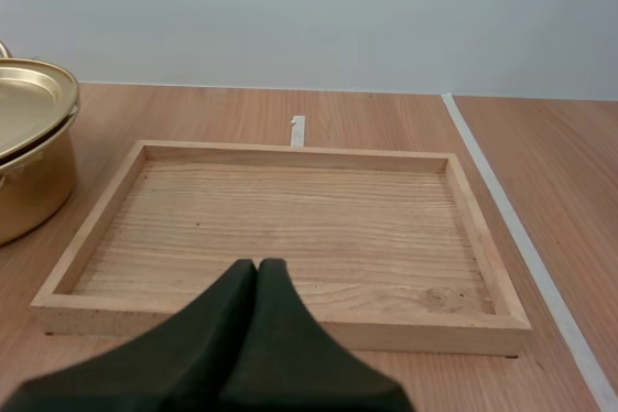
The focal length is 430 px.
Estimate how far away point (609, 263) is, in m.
0.286
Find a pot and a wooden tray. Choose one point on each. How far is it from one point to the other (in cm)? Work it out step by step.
Pot: at (14, 105), depth ≈ 29.6 cm
Wooden tray: at (382, 235), depth ≈ 29.4 cm
Gap in the image plane ≈ 27.1 cm
Depth gap = 29.6 − 29.4 = 0.2 cm
Total distance = √(gap in the image plane² + depth gap²) = √(27.1² + 0.2²) = 27.1 cm
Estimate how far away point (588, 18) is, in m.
0.430
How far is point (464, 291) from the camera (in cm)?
25.7
